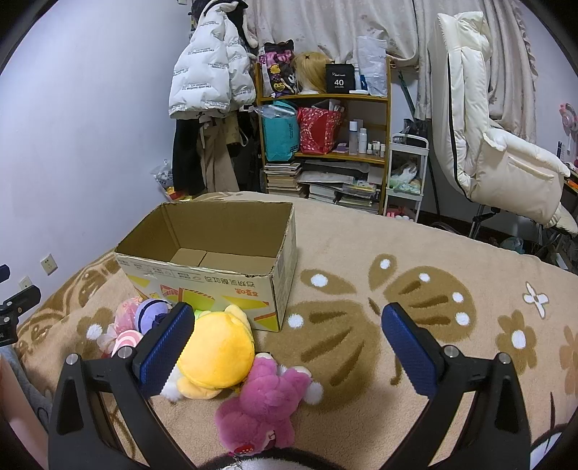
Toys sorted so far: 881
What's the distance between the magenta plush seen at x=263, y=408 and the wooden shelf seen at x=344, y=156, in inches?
45.5 inches

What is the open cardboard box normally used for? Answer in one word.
Storage

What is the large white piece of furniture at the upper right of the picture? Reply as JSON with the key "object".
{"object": "chair"}

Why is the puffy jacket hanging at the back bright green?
The puffy jacket is not green; it is white.

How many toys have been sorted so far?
So far, 881 toys have been sorted.

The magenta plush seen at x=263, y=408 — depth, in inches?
6.2 inches

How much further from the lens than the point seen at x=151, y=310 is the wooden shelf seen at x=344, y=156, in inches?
33.3 inches

